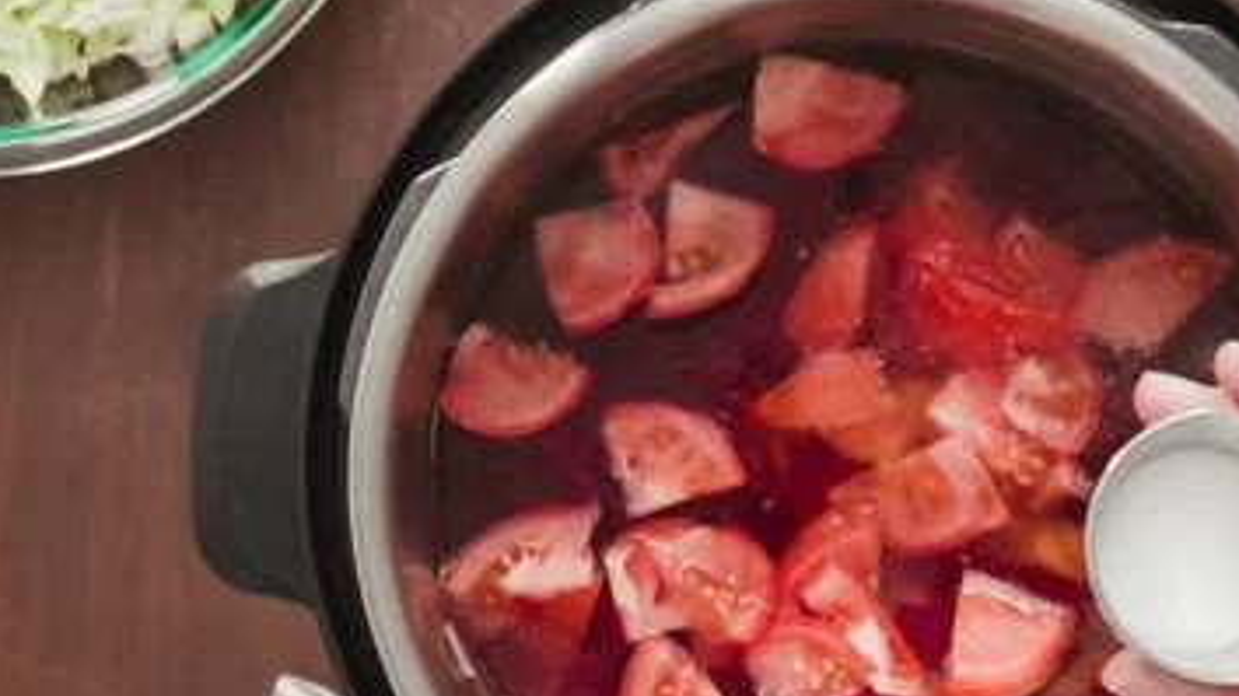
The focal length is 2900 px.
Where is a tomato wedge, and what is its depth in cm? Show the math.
Location: (691, 582)
Endpoints: (603, 564), (775, 596)
Size in pixels = √((775 - 603)² + (596 - 564)²) = 175 px
Real size ≈ 4.2 cm
Depth = focal length × real size / size in pixels = 2900 × 4.2 / 175 = 69.6 cm
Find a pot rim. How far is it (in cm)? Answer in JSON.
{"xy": [379, 498], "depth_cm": 65.6}
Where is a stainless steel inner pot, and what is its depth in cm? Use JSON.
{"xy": [449, 299], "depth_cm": 67.1}
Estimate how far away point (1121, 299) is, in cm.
69.3
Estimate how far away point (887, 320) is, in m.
0.70
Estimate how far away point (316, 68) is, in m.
0.78
